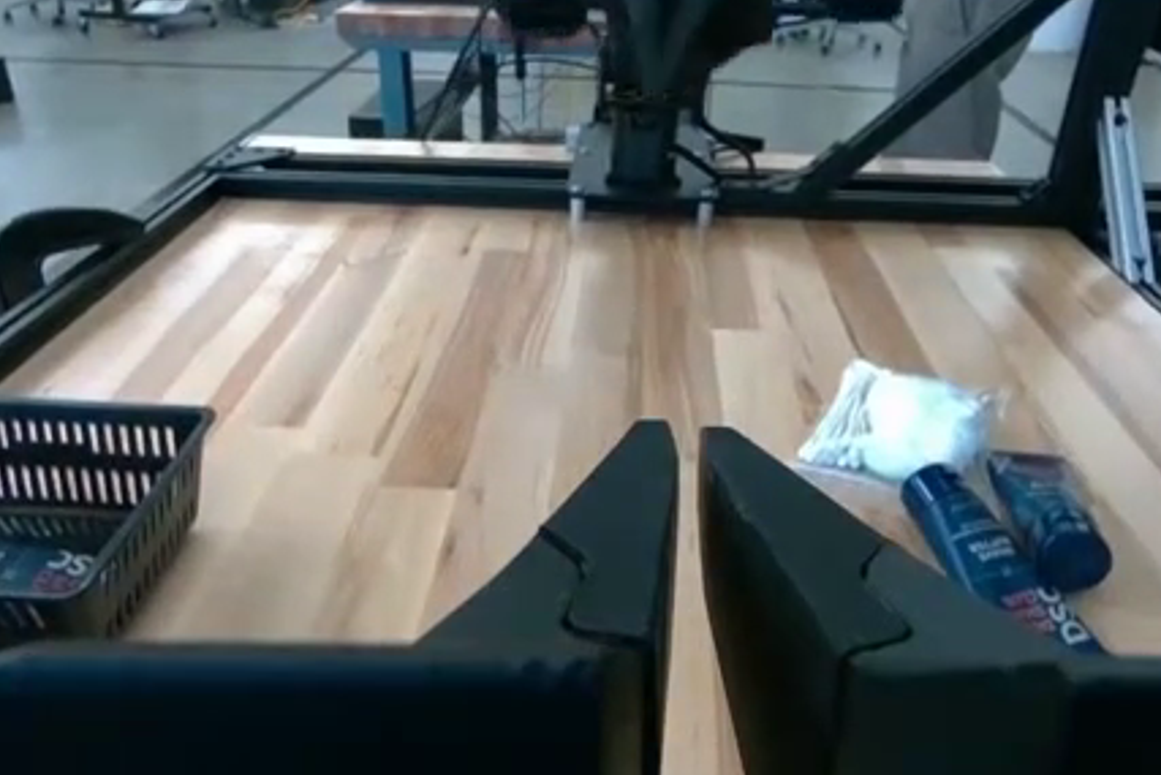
So how far away from us is the white plastic-wrapped packet in this picture, in cm? Return JSON.
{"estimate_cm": 44}
So how far away from us is the basket near (69, 477) in this picture, in cm? Return JSON.
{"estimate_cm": 39}
Any idea how wide the white plastic-wrapped packet is, in cm? Return JSON.
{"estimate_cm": 8}
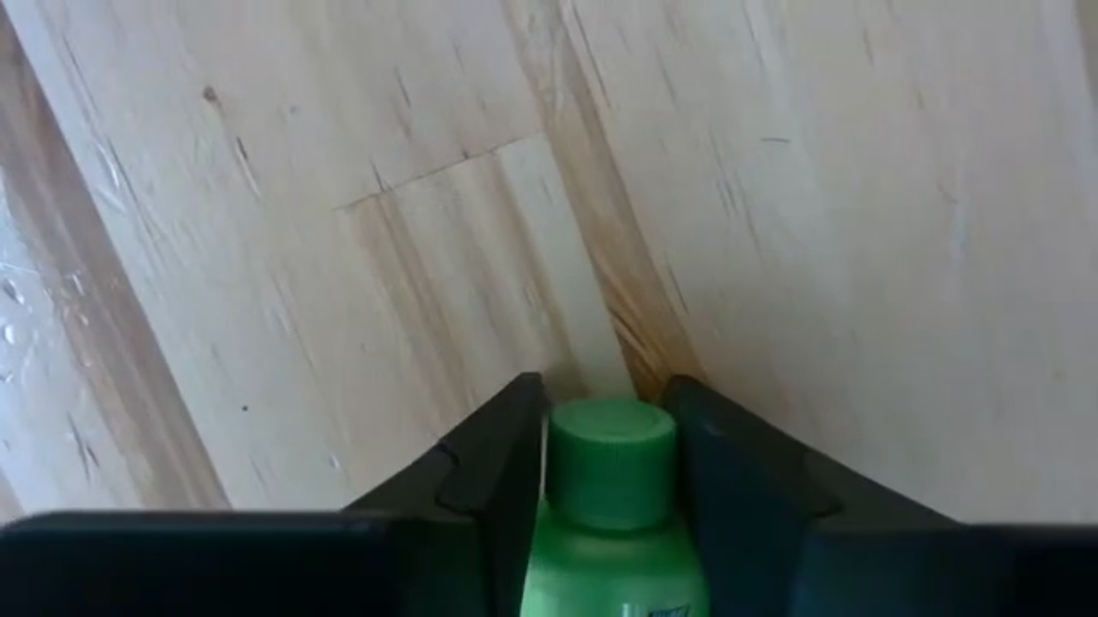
So how far away from us is the green bottle in this picture, in cm? Return JSON.
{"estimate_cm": 8}
So how far away from us is the cap in this picture, in cm? Return JSON.
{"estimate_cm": 9}
Any idea how wide the cap is, in cm? Return JSON.
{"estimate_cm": 2}
